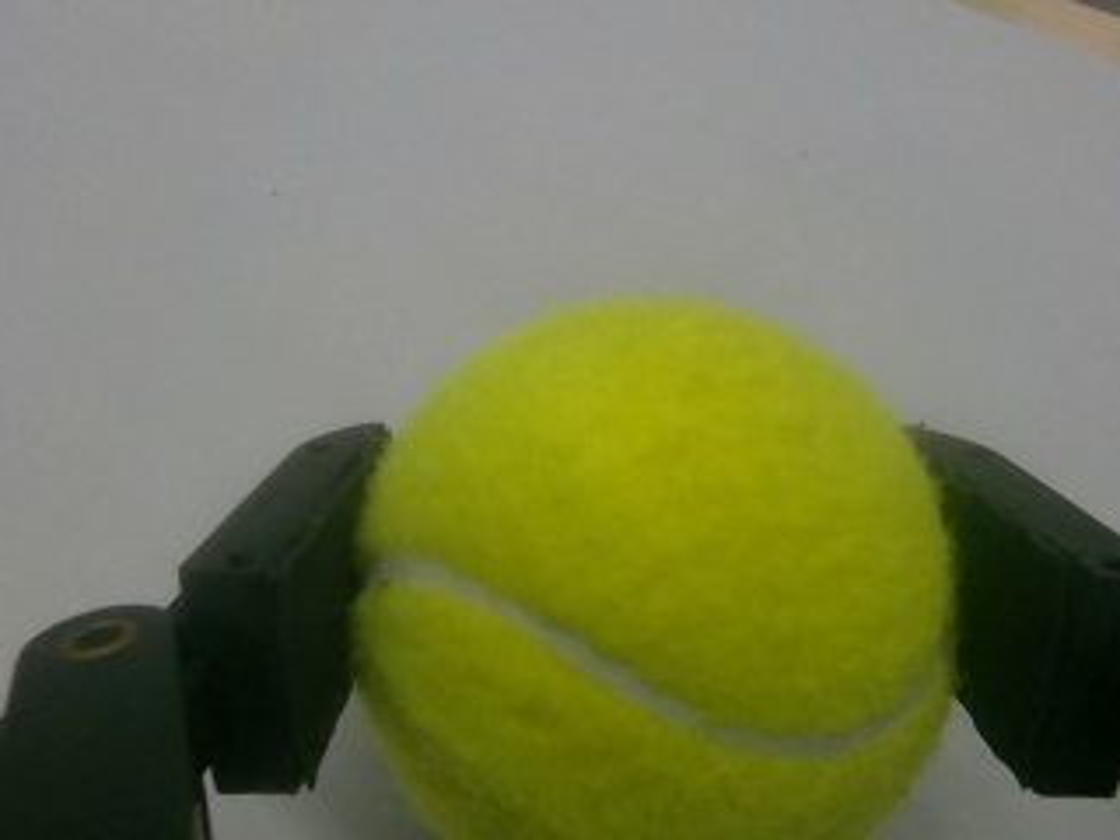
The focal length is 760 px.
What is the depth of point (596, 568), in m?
0.07
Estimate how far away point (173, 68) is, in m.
0.22
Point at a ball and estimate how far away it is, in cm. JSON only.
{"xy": [656, 603], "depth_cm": 6.4}
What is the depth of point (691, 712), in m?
0.06
